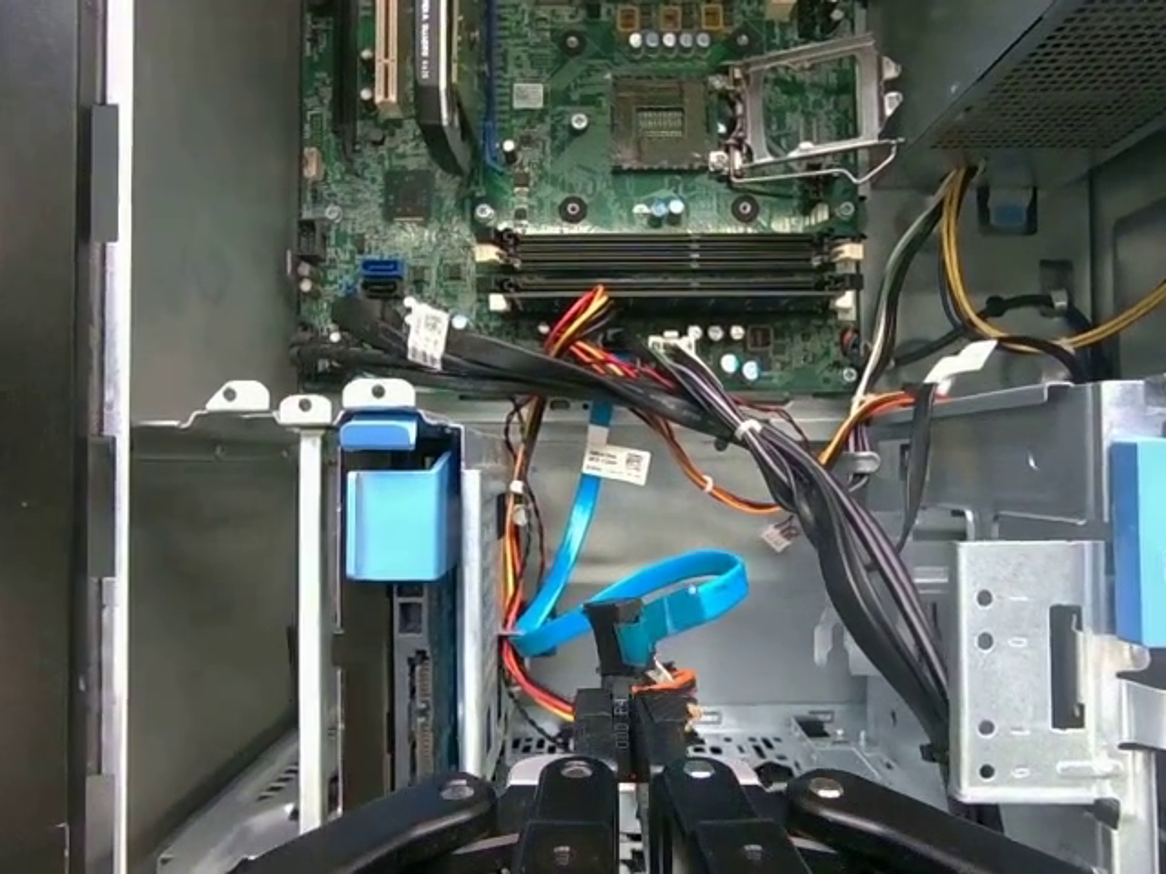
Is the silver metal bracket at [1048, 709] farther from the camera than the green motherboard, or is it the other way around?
The green motherboard.
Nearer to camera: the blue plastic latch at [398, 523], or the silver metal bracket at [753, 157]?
The blue plastic latch.
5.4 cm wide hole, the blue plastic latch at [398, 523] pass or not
Yes.
